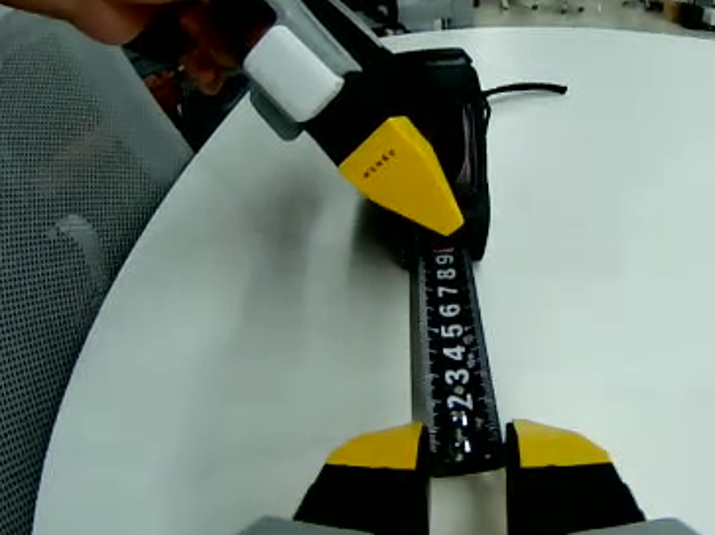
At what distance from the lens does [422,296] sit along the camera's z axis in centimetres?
16.2

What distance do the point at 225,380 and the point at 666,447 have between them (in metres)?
0.177

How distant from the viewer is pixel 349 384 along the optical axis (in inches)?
6.36

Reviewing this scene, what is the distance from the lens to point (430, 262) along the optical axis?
0.174 metres

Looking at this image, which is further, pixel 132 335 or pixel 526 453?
pixel 132 335

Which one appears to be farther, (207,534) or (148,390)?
(148,390)

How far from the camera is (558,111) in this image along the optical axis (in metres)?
0.282

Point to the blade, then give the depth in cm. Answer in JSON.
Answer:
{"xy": [448, 335], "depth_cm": 14.5}

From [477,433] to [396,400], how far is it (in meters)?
0.041

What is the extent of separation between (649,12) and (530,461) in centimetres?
523.3

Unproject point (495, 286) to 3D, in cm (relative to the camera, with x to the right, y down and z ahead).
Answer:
(6.1, 0.9, 17.8)

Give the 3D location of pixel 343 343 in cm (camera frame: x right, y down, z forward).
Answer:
(-0.7, 3.2, 17.6)

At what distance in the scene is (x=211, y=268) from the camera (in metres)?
0.229

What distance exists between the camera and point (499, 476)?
0.118 meters

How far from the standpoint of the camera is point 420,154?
0.144 meters

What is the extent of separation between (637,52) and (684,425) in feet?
1.522

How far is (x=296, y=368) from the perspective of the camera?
0.172m

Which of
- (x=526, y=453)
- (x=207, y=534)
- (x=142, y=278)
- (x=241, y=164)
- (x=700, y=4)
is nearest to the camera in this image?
(x=526, y=453)
